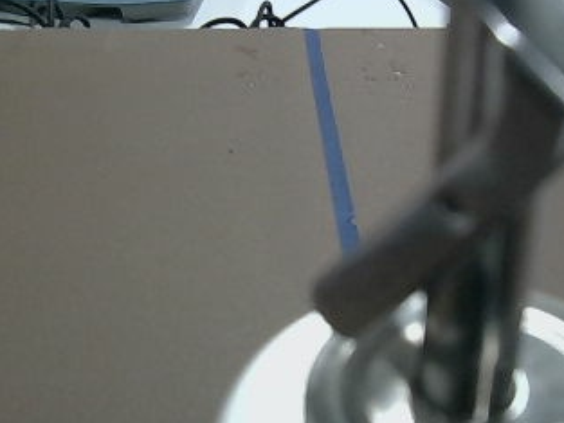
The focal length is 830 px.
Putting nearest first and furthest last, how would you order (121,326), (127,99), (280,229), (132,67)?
(121,326)
(280,229)
(127,99)
(132,67)

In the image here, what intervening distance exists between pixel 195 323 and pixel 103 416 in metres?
0.059

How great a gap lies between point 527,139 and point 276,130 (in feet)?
1.103

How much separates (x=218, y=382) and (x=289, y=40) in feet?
1.036

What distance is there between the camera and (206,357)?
0.340m

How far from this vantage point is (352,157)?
463 millimetres

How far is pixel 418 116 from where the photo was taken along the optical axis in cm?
50.1

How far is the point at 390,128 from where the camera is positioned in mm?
489

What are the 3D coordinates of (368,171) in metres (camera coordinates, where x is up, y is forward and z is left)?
(0.022, 0.452, -0.047)

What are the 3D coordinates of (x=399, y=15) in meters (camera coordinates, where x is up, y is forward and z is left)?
(0.206, 0.869, -0.123)

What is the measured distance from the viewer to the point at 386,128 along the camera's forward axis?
0.489m

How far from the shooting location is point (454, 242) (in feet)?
0.569

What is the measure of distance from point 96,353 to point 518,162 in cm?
22.9

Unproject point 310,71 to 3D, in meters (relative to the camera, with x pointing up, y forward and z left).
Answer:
(0.092, 0.547, -0.019)

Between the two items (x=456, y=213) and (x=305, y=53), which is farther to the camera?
(x=305, y=53)

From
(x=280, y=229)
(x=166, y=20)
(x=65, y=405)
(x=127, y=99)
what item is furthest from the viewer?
(x=166, y=20)

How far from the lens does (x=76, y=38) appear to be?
0.579 meters

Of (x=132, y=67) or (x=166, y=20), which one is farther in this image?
(x=166, y=20)

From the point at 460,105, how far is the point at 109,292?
9.52 inches

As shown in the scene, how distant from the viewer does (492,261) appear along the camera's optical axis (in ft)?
0.595

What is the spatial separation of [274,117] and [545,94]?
354mm

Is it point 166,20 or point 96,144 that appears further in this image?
point 166,20

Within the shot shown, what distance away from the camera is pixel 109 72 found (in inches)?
21.28
